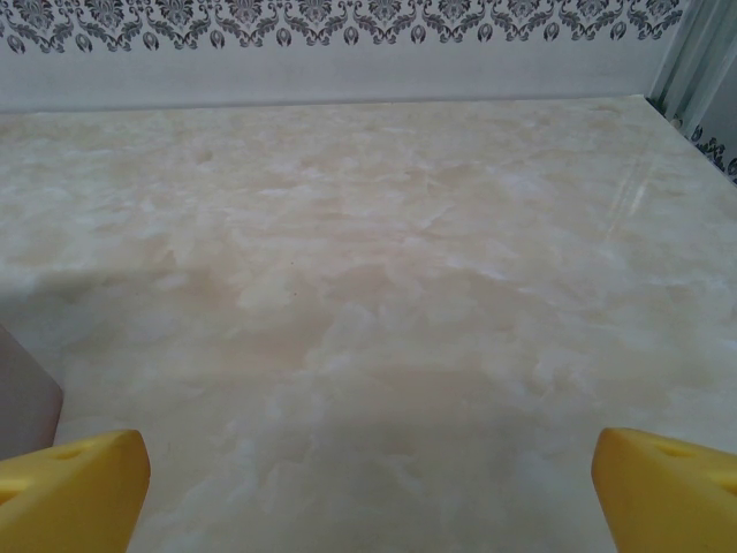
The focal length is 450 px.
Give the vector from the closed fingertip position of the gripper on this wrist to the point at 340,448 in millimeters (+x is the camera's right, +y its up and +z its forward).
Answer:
(-12, -32, 89)

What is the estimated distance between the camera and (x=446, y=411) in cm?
19.3

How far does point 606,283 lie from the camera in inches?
9.57

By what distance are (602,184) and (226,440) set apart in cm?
28.4

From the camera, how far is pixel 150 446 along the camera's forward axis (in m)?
0.183

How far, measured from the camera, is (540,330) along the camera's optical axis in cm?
22.3

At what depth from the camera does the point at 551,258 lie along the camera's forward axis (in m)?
0.258

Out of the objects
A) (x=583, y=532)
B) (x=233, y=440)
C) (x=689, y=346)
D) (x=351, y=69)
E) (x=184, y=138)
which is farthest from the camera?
(x=351, y=69)

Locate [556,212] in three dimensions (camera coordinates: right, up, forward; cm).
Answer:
(12.0, 4.4, 28.7)

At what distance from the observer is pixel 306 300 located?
23.8cm

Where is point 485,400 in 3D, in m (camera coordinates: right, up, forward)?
(0.051, -0.052, 0.196)

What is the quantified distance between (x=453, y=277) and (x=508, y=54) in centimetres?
27.8

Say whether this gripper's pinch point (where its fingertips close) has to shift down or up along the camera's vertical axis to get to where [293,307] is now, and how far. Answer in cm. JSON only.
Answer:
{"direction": "up", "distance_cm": 2.2}

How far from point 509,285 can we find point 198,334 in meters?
0.163

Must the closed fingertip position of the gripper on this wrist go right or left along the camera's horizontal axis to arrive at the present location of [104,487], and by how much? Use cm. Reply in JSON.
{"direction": "left", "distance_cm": 4.7}

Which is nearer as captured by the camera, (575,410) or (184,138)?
(575,410)

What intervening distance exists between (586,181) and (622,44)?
196mm

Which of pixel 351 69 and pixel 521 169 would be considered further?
pixel 351 69

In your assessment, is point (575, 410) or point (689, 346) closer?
point (575, 410)

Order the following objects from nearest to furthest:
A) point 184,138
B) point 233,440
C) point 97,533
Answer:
point 97,533, point 233,440, point 184,138

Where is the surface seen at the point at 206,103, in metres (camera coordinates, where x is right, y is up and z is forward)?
(-0.155, 0.170, 0.431)

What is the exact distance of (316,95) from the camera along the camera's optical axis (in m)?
0.431

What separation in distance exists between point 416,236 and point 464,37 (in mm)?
241

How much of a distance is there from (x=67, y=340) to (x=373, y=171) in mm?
212

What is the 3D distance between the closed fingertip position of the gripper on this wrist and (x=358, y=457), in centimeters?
9.3

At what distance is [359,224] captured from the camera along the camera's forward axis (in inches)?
11.07

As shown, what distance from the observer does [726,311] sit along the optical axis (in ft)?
0.749
